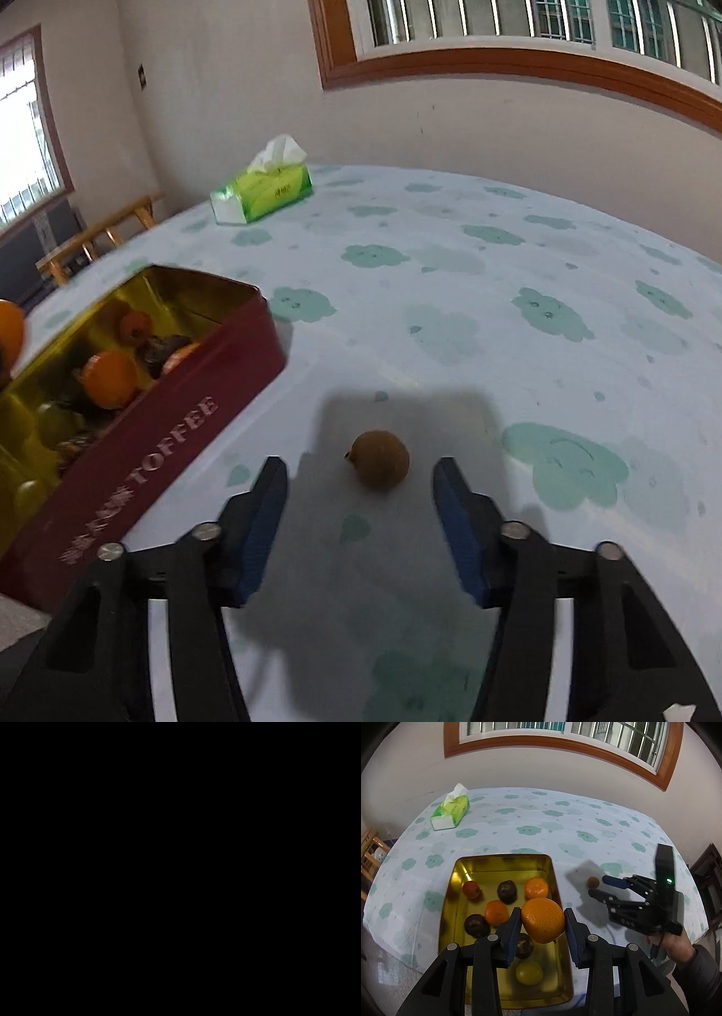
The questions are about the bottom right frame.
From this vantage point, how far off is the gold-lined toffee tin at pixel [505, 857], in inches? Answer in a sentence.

The camera sees the gold-lined toffee tin at pixel [505, 857] at a depth of 9.3 inches.

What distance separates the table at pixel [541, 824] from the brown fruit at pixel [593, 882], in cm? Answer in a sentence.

The estimated distance from the brown fruit at pixel [593, 882] to the table at pixel [541, 824] is 22.7 centimetres.

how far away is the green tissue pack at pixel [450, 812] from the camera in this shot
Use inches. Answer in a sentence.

The green tissue pack at pixel [450, 812] sits 12.2 inches from the camera.

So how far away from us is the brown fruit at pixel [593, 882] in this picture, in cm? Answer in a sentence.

From the lens, the brown fruit at pixel [593, 882] is about 25.6 centimetres away.

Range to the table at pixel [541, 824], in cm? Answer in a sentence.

The table at pixel [541, 824] lies at roughly 38.1 centimetres from the camera.

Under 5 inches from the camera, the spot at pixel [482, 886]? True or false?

false

